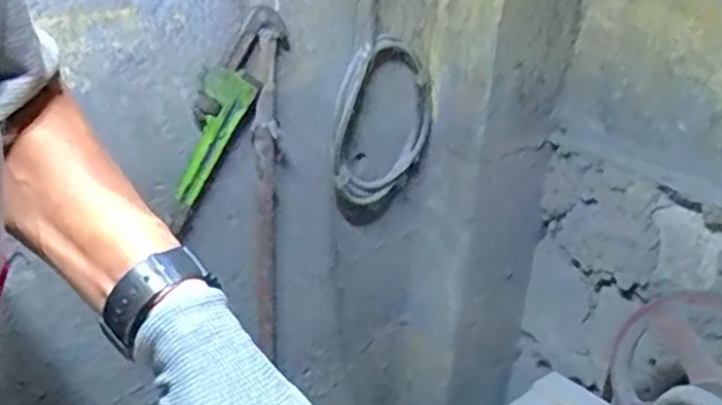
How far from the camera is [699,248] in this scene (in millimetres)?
1000

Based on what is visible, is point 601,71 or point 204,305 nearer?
point 204,305

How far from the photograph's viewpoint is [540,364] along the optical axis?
1258 mm

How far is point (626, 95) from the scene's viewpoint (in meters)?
1.050

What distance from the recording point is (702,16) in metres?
0.946

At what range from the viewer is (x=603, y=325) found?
1165mm

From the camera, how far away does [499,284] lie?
4.045ft

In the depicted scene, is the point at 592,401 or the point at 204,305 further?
the point at 592,401

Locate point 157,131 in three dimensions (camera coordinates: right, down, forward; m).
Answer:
(-0.219, -0.077, 0.784)

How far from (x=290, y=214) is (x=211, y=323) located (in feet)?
2.052

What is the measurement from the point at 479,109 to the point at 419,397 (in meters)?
0.537

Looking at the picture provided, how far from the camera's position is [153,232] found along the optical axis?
38.7cm

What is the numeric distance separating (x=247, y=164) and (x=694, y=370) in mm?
569

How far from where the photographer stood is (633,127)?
1.052 m

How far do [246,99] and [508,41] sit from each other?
1.218 feet

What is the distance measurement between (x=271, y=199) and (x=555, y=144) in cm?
46.5

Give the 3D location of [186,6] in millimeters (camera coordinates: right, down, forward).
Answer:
(-183, -205, 761)

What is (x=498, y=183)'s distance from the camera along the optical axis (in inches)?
44.59

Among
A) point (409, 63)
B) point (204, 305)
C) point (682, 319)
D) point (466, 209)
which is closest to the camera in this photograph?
point (204, 305)

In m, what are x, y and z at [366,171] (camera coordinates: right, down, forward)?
(0.008, -0.045, 1.031)

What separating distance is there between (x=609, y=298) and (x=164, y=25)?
788 millimetres

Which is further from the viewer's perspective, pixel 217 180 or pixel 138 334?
pixel 217 180

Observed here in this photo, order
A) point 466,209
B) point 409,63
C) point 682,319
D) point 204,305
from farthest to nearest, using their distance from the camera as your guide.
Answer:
point 466,209 > point 409,63 > point 682,319 > point 204,305
